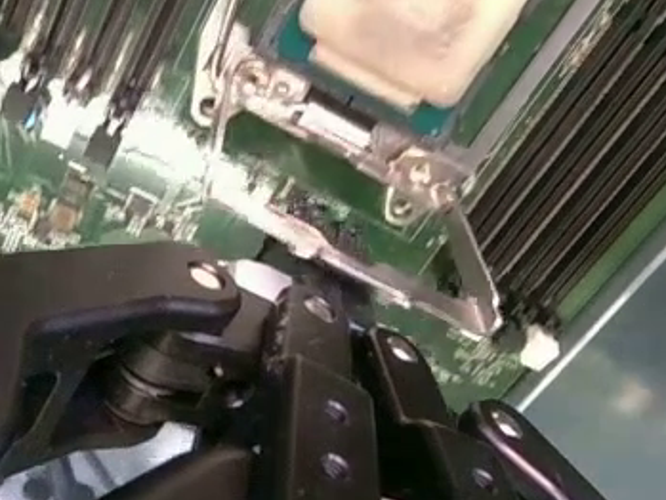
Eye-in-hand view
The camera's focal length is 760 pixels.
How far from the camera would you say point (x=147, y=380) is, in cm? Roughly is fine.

From the viewpoint of this photo, point (x=147, y=380) is 10 cm away.

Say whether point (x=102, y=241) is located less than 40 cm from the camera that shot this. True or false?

true

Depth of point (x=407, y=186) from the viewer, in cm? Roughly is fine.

Point (x=407, y=186) appears at a camera distance of 19 cm.

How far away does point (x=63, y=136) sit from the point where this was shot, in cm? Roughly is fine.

Seen from the camera, point (x=63, y=136) lies at a depth of 17 cm.

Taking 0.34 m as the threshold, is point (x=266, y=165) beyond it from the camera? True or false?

false

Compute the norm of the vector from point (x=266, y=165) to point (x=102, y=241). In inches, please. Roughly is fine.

From point (x=266, y=165) to point (x=102, y=241) it is 2 in.

